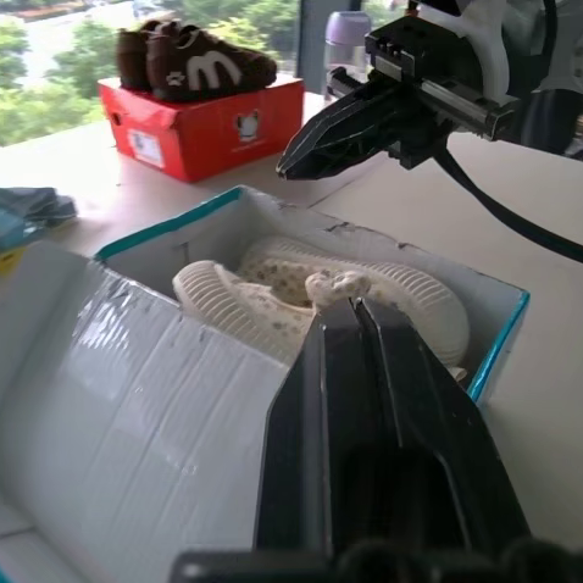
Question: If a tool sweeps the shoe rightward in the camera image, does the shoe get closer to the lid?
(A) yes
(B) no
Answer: A

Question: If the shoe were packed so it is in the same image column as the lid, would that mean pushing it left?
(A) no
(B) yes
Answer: A

